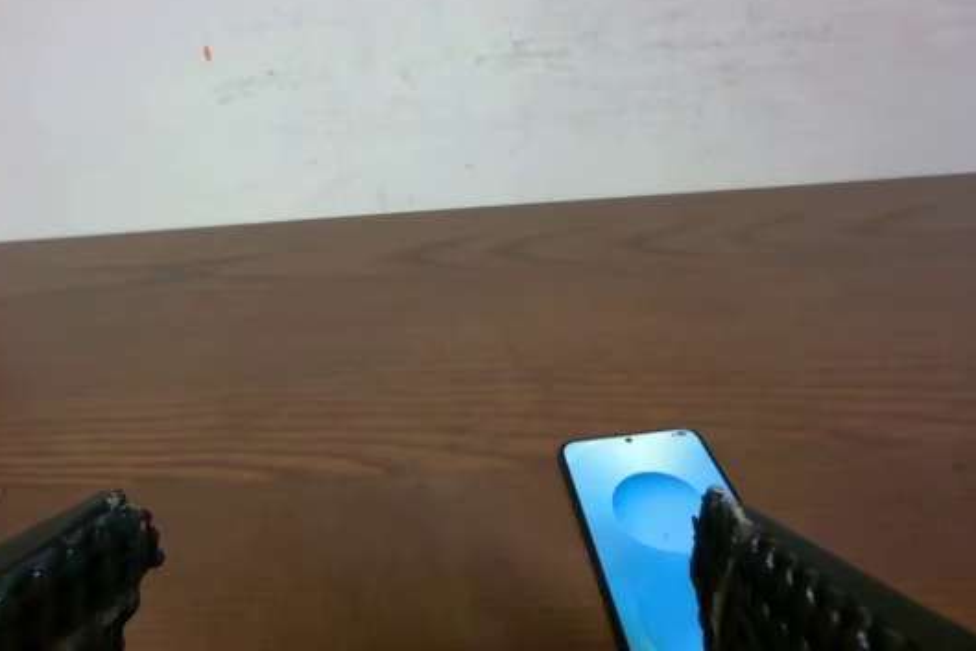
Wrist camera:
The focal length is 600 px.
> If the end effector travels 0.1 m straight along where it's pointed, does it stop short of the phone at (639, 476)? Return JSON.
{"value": true}
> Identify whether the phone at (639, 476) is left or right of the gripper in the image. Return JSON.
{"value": "right"}
